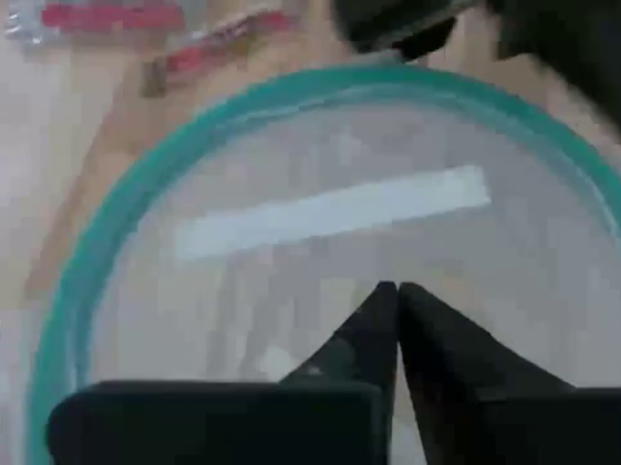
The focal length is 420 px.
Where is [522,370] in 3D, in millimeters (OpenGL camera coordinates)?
(32, -21, -60)

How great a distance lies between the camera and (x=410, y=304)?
90 mm

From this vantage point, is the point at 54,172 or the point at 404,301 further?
the point at 54,172

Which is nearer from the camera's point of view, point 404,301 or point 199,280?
point 404,301

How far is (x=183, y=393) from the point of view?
3.7cm

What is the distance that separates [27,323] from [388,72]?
0.18 meters

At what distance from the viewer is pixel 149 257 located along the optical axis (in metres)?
0.20

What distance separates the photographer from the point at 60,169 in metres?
0.19

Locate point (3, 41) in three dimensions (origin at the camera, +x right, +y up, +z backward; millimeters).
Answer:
(-142, 89, -210)

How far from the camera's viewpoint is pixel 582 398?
0.03m

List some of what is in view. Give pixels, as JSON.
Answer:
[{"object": "pale strip", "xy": [330, 212]}]

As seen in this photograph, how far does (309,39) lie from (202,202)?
87 millimetres

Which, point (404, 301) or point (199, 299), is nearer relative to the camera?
point (404, 301)

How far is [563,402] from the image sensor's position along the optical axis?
3.3 centimetres

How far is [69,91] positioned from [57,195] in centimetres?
4.9

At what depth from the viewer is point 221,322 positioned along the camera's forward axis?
0.595ft

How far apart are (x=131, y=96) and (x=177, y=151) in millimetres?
32

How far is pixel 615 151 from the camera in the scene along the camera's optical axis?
0.15 meters
